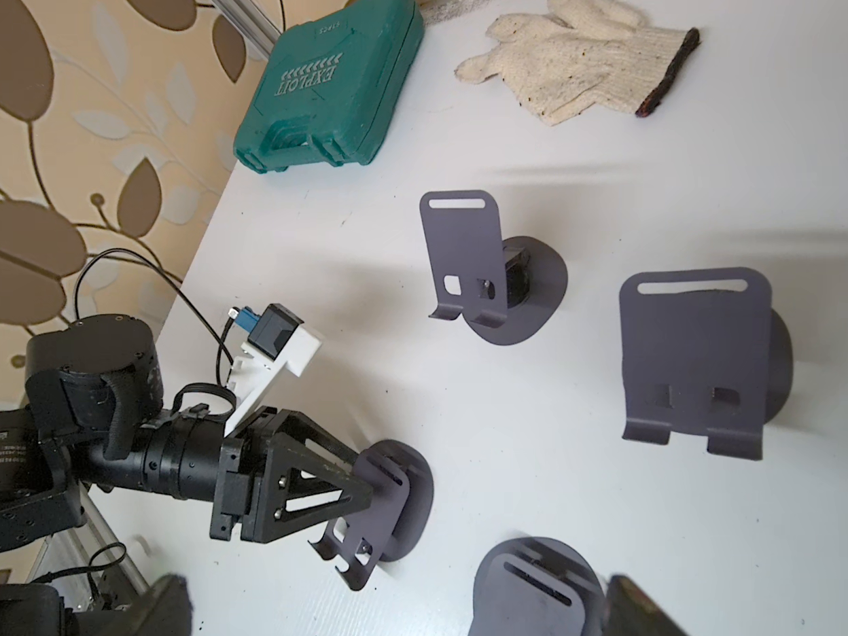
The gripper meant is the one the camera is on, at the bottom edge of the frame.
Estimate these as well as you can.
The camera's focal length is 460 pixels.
whats the distance gripper tips -> the cropped stand located at (498, 280) approx 0.231 meters
